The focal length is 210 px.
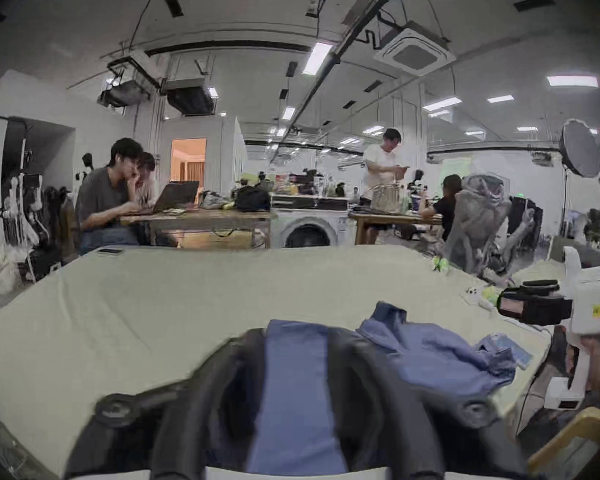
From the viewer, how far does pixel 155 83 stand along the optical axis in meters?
3.356

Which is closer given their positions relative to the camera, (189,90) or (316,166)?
(189,90)

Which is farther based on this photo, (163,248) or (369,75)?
(369,75)

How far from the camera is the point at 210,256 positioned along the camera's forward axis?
933 millimetres

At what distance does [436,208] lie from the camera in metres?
1.534

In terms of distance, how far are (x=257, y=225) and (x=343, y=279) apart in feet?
2.671

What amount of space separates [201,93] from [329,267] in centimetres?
538.9

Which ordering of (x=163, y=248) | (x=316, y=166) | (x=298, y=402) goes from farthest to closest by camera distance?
(x=316, y=166), (x=163, y=248), (x=298, y=402)

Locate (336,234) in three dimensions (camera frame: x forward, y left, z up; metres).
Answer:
(1.576, -0.278, 0.042)

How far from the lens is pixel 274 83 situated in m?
6.279

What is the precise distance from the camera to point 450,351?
1.130 feet

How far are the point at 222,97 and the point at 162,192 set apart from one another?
806.7 centimetres

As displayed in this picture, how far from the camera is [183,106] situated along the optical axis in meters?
4.234

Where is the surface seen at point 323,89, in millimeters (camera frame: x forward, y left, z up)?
(6799, -974, 5910)

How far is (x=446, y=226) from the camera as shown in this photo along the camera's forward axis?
56.59 inches

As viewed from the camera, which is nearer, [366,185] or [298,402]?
[298,402]

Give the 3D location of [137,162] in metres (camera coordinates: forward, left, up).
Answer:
(1.078, 1.111, 0.532)

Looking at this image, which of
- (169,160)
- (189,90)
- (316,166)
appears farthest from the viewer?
(316,166)

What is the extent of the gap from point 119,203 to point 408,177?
707.5 cm

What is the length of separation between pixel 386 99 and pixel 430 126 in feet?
6.145

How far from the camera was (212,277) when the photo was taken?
2.322 feet

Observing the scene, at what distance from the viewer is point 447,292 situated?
66.3 cm

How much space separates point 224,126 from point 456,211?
6.176 metres
